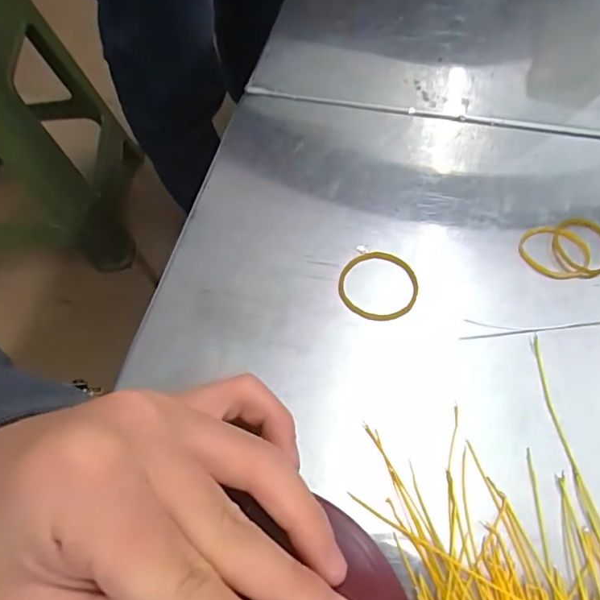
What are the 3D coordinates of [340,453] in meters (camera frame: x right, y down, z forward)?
(0.016, 0.059, 0.186)

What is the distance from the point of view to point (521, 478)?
174 mm

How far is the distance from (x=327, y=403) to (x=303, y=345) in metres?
0.03

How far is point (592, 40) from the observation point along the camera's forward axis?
375 millimetres

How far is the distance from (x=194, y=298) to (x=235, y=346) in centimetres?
3.2

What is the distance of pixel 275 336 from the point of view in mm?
212

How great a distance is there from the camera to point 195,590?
4.84 inches

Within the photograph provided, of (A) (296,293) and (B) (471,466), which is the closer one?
(B) (471,466)

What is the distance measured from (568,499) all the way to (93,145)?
1323 mm

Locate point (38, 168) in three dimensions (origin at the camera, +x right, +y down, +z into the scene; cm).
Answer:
(-46.9, -23.6, 96.9)

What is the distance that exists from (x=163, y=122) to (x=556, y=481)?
0.72 m

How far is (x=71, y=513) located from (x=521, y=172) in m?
0.26

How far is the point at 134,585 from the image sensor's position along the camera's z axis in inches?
4.66

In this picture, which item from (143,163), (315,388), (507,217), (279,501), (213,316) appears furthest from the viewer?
(143,163)

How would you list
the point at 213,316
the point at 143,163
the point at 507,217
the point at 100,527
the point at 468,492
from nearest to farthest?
the point at 100,527 < the point at 468,492 < the point at 213,316 < the point at 507,217 < the point at 143,163

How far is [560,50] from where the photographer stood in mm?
380

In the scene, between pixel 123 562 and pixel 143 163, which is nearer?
pixel 123 562

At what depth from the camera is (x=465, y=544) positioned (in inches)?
6.52

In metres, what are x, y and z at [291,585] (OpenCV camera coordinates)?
(-0.002, 0.079, 0.135)

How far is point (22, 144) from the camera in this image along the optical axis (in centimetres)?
91.1

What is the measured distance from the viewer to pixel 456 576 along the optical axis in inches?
6.26

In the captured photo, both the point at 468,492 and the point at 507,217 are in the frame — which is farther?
the point at 507,217

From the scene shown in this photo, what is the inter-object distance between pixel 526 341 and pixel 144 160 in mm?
1227
